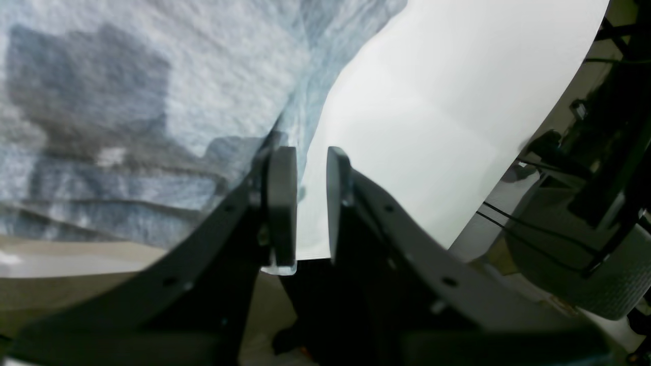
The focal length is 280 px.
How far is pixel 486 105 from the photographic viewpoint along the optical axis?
246 millimetres

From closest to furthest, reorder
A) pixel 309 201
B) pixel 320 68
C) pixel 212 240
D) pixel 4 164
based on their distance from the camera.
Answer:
pixel 212 240
pixel 4 164
pixel 320 68
pixel 309 201

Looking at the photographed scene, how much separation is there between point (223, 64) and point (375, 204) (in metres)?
0.09

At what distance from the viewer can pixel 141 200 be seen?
5.08 inches

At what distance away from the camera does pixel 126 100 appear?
0.360 feet

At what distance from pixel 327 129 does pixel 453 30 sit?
0.10 meters

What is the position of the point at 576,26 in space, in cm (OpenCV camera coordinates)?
(22.7, -14.2, 24.8)

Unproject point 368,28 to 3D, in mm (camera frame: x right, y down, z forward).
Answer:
(23, -82, 148)

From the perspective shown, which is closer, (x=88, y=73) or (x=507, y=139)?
(x=88, y=73)

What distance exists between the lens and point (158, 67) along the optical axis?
0.11 m

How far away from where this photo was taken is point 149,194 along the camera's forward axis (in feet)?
0.43

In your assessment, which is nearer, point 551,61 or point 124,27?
point 124,27

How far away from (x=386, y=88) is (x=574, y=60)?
9.64 inches

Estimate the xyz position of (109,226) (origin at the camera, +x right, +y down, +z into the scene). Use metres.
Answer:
(-0.099, 0.020, 0.126)

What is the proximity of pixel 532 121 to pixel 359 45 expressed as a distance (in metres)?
0.26

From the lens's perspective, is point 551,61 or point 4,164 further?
point 551,61

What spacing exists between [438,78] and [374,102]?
5.5cm

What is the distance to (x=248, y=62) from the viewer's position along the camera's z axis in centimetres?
12.8

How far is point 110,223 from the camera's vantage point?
12.6 centimetres

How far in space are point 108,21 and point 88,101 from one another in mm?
31

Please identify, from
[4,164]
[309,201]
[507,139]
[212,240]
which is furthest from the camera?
[507,139]

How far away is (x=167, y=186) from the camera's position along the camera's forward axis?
132 millimetres

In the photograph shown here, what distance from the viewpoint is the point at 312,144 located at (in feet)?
0.57
